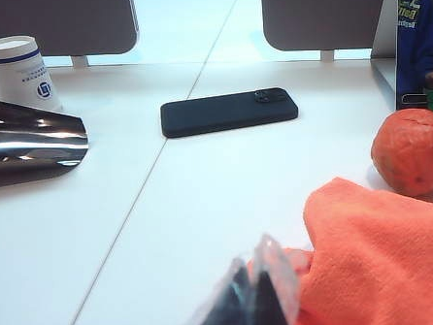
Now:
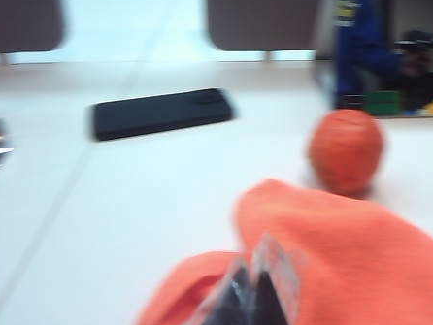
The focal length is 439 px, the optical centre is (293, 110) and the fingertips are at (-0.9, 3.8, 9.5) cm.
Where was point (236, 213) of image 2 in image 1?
[307, 213]
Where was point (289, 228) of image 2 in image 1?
[362, 229]
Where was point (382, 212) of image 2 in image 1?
out of view
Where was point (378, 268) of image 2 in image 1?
out of view
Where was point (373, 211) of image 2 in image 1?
out of view
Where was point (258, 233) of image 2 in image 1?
[330, 233]
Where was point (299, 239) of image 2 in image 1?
[372, 240]
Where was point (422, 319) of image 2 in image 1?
out of view
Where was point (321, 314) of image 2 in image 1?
[399, 319]
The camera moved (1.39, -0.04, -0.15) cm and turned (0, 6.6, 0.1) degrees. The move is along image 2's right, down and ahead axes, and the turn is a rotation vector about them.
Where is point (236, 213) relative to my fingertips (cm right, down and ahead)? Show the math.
Same point in image 1: (307, 213)
Lens distortion: small
Corrected for the turn = (307, 213) rotated by (0, -6.6, -0.1) degrees = (257, 213)
Disparity in x = 257 − 236 = 21 px
Pixels from centre = 257 − 293 = -36 px
Depth = (focal length × move right − pixels from centre × move ahead) / disparity = (439 × 1.39 − (-36) × (-0.15)) / 21 = (610.21 − 5.4) / 21 = 604.81 / 21 = 28.8 cm
Right of the camera = (x − centre x) × depth / focal length = (236 − 293) × 28.8 / 439 = -3.7 cm
Down from the camera = (y − centre y) × depth / focal length = (213 − 110) × 28.8 / 439 = 6.8 cm
Offset = (right, down, depth) − fingertips = (-3.7, 6.8, 28.8) − (-0.9, 3.8, 9.5) = (-2.8, 3.0, 19.3) cm
Between the fingers? no
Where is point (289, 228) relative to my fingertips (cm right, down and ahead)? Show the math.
Same point in image 1: (362, 229)
Lens distortion: small
Corrected for the turn = (362, 229) rotated by (0, -6.6, -0.1) degrees = (311, 228)
Disparity in x = 311 − 289 = 22 px
Pixels from centre = 311 − 293 = 18 px
Depth = (focal length × move right − pixels from centre × move ahead) / disparity = (439 × 1.39 − 18 × (-0.15)) / 22 = (610.21 − (-2.7)) / 22 = 612.91 / 22 = 27.9 cm
Right of the camera = (x − centre x) × depth / focal length = (289 − 293) × 27.9 / 439 = -0.3 cm
Down from the camera = (y − centre y) × depth / focal length = (228 − 110) × 27.9 / 439 = 7.5 cm
Offset = (right, down, depth) − fingertips = (-0.3, 7.5, 27.9) − (-0.9, 3.8, 9.5) = (0.6, 3.7, 18.4) cm
Between the fingers? no
